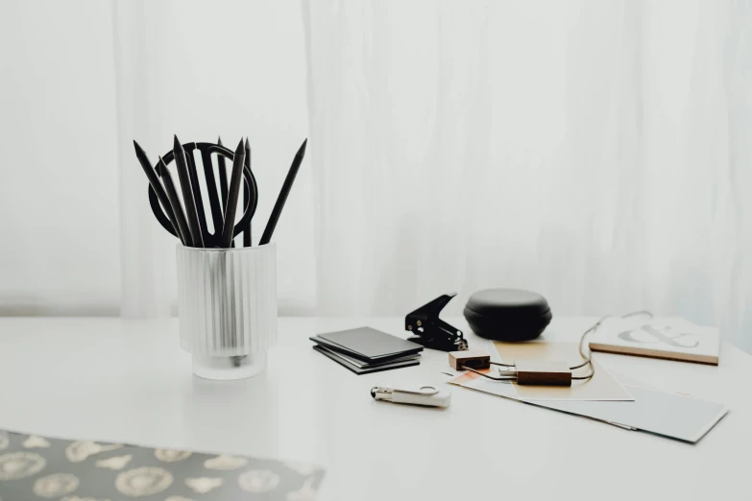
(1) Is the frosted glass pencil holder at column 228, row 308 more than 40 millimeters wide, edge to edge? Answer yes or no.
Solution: yes
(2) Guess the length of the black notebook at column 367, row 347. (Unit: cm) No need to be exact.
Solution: 10 centimeters
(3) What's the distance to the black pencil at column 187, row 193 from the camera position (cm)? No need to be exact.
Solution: 76 centimeters
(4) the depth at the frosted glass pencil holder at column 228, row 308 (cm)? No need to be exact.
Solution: 79 centimeters
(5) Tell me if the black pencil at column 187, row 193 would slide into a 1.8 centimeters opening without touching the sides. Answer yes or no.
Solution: yes
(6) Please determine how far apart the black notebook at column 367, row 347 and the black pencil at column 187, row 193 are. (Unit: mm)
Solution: 204 millimeters
